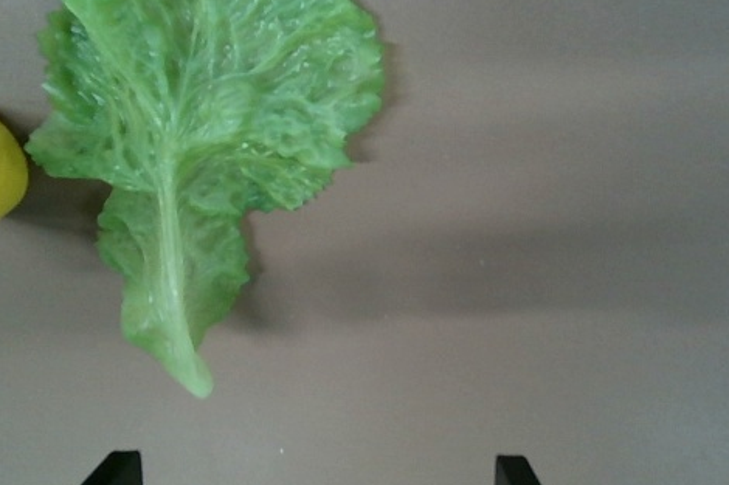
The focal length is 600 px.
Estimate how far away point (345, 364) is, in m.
0.273
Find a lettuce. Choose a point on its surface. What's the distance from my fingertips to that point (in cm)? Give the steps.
Where the fingertips would meet: at (324, 469), depth ≈ 16.4 cm
Lettuce: at (210, 47), depth ≈ 19.2 cm
Ahead = object depth - fingertip depth = 19.2 - 16.4 = 2.8 cm
Right of the fingertips ≈ -3.9 cm
Down from the fingertips ≈ -12.5 cm
Distance = sqrt(ahead^2 + right^2 + down^2) = sqrt(2.8^2 + (-3.9)^2 + (-12.5)^2) = 13.4 cm
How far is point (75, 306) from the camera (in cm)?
26.9
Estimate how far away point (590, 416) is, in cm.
27.7
